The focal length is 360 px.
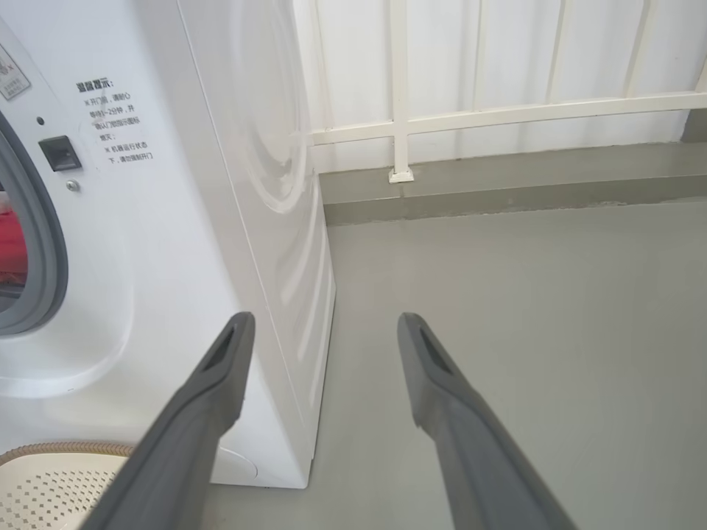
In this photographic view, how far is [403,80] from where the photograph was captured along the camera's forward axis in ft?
3.19

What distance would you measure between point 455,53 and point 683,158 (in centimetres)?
65.3

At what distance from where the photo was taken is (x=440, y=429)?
75 mm

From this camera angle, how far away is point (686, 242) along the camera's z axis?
82.5 cm

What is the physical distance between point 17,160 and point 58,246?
0.07 meters

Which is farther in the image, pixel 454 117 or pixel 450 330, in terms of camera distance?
pixel 454 117

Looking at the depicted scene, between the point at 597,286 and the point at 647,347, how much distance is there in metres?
0.16

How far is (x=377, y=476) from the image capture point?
0.46 m

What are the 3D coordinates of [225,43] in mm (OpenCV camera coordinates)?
(-93, -161, 263)

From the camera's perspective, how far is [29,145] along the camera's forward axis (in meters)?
0.21

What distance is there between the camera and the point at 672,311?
0.66 m

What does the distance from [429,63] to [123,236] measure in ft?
3.20

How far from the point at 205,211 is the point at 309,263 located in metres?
0.31

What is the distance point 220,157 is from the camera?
0.803 feet

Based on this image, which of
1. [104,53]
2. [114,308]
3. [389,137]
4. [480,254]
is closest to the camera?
[104,53]

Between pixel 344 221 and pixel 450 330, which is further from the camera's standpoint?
pixel 344 221

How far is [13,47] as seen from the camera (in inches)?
7.19

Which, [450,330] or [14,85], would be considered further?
[450,330]

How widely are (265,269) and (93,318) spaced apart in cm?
16.1

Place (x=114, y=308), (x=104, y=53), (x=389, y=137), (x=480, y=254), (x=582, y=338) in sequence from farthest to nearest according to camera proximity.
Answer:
(x=389, y=137) → (x=480, y=254) → (x=582, y=338) → (x=114, y=308) → (x=104, y=53)

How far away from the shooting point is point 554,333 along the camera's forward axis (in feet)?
2.12

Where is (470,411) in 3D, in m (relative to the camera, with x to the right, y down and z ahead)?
(0.023, 0.028, 0.070)

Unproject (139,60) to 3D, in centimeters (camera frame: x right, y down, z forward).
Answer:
(-10.6, -10.2, 17.5)
